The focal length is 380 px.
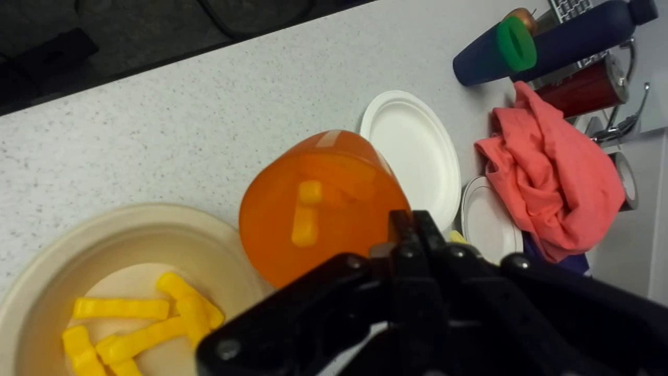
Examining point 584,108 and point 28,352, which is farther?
point 584,108

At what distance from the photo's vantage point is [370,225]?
179 millimetres

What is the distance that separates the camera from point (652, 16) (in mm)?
622

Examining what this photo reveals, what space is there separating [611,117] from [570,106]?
39.5 centimetres

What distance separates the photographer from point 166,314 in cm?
25.1

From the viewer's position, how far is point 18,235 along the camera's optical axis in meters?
0.221

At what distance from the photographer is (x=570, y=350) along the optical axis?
0.249ft

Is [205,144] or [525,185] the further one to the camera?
[525,185]

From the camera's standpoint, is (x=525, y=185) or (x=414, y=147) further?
(x=525, y=185)

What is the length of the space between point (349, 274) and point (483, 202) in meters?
0.503

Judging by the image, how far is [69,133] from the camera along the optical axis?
24.7cm

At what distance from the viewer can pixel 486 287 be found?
10.1cm

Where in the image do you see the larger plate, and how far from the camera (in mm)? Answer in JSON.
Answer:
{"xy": [417, 152], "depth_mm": 488}

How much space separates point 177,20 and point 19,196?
120.9 cm

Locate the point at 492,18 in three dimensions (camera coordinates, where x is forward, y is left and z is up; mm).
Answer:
(741, -304, 329)

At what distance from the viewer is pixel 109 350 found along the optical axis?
22.3cm

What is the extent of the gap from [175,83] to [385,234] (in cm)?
21.8

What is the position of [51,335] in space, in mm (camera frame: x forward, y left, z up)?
(208, 154, -79)
